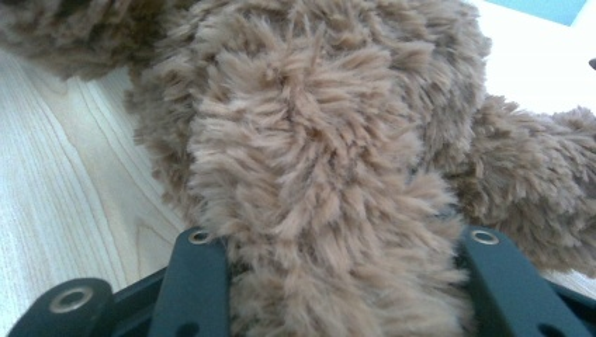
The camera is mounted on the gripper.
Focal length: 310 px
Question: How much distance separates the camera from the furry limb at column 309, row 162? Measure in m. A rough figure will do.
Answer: 0.07 m

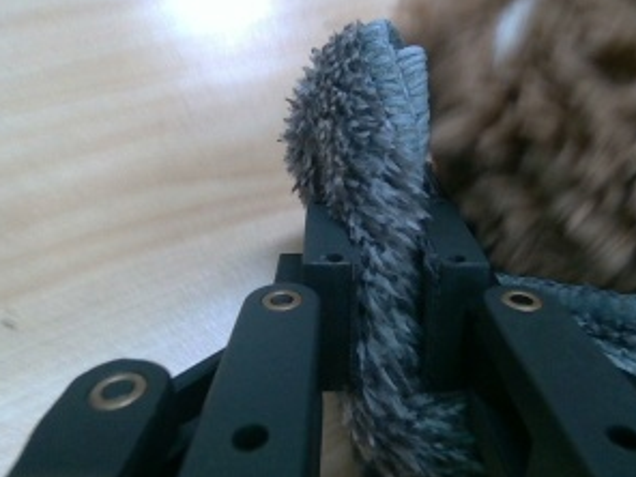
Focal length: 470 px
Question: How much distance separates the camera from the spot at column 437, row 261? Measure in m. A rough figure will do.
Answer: 0.08 m

